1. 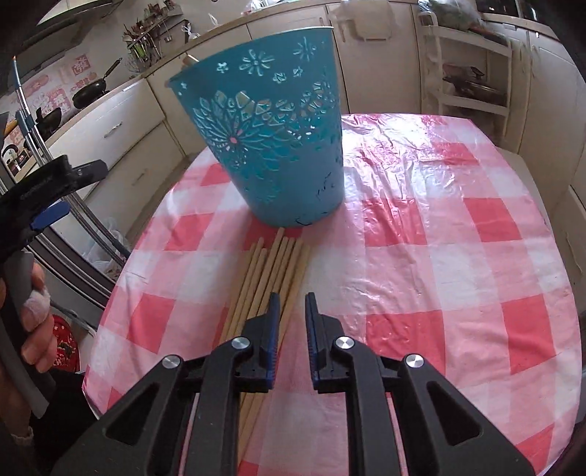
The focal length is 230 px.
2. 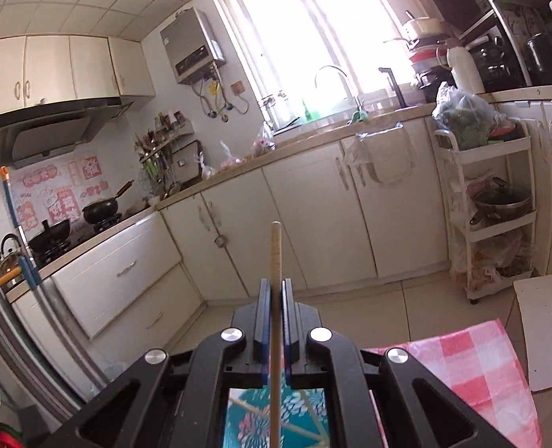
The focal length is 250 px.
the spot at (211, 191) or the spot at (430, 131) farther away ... The spot at (211, 191).
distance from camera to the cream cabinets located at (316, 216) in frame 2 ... 1.070 m.
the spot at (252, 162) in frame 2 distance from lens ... 1.070 m.
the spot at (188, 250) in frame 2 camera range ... 1.380 m.
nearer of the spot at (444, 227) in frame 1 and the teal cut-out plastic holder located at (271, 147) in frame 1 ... The teal cut-out plastic holder located at (271, 147) in frame 1.
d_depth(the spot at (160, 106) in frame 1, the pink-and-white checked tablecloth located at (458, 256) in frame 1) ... 0.874 m.
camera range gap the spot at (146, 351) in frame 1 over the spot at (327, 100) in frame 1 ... 0.030 m.
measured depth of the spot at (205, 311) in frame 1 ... 0.172 m.
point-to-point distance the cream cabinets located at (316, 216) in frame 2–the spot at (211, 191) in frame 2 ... 0.529 m.
